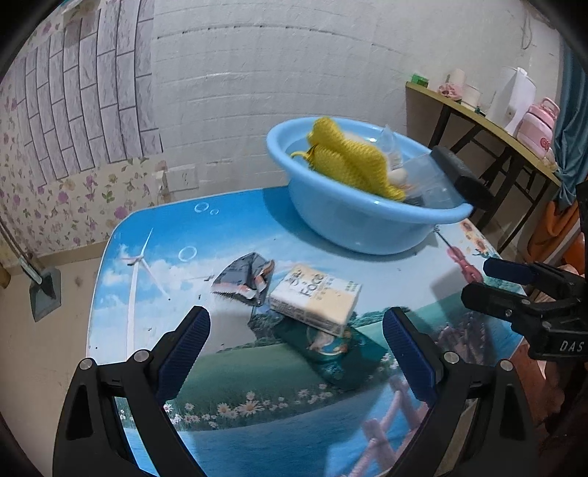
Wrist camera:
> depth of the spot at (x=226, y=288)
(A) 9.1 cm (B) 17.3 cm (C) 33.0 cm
B
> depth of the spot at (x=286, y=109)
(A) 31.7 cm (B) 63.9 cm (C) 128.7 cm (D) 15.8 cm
B
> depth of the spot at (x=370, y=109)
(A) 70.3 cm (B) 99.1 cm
A
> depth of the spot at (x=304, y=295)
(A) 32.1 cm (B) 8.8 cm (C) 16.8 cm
C
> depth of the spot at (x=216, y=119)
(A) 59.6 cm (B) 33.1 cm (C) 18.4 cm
A
